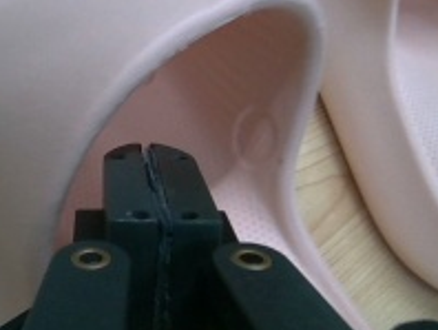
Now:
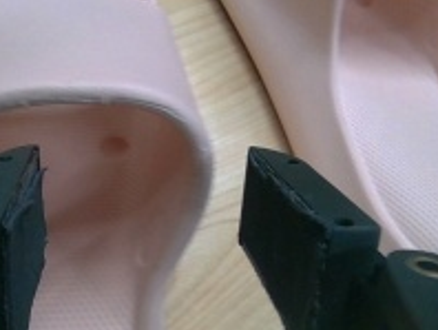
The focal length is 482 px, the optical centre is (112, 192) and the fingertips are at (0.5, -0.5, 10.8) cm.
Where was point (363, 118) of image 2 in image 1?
[423, 103]
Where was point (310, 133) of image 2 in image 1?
[363, 120]
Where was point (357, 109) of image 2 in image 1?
[415, 93]
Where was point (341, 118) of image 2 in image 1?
[399, 102]
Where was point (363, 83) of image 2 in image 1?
[421, 64]
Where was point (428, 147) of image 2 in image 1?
out of view
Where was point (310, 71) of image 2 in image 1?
[364, 52]
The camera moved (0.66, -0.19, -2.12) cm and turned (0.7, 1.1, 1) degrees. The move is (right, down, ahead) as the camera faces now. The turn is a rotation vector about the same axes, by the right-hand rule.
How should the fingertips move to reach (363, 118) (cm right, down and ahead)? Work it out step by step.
In image 1: (423, 103)
Lens distortion: small
Corrected for the turn = (423, 103) rotated by (-0.7, -1.1, -1) degrees = (408, 105)
Shift in x = 408 - 363 = 45 px
Pixels from centre = 408 - 112 = 296 px
Depth = (focal length * move right - pixels from centre * move ahead) / shift = (482 * 0.66 - 296 * (-2.12)) / 45 = (318.12 - (-627.52)) / 45 = 945.64 / 45 = 21.0 cm
Right of the camera = (x - centre x) * depth / focal length = (363 - 112) * 21.0 / 482 = 10.9 cm
Down from the camera = (y - centre y) * depth / focal length = (118 - 192) * 21.0 / 482 = -3.2 cm
From the fingertips = (right, down, depth) - fingertips = (10.9, -3.2, 21.0) - (0.5, -0.5, 10.8) = (10.4, -2.7, 10.2) cm
Is that point where the fingertips would close? no
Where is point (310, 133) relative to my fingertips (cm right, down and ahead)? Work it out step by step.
In image 1: (363, 120)
Lens distortion: small
Corrected for the turn = (363, 120) rotated by (-0.7, -1.1, -1) degrees = (350, 122)
Shift in x = 350 - 310 = 40 px
Pixels from centre = 350 - 112 = 238 px
Depth = (focal length * move right - pixels from centre * move ahead) / shift = (482 * 0.66 - 238 * (-2.12)) / 40 = (318.12 - (-504.56)) / 40 = 822.68 / 40 = 20.6 cm
Right of the camera = (x - centre x) * depth / focal length = (310 - 112) * 20.6 / 482 = 8.5 cm
Down from the camera = (y - centre y) * depth / focal length = (133 - 192) * 20.6 / 482 = -2.5 cm
From the fingertips = (right, down, depth) - fingertips = (8.5, -2.5, 20.6) - (0.5, -0.5, 10.8) = (8.0, -2.0, 9.8) cm
Is that point where the fingertips would close? no
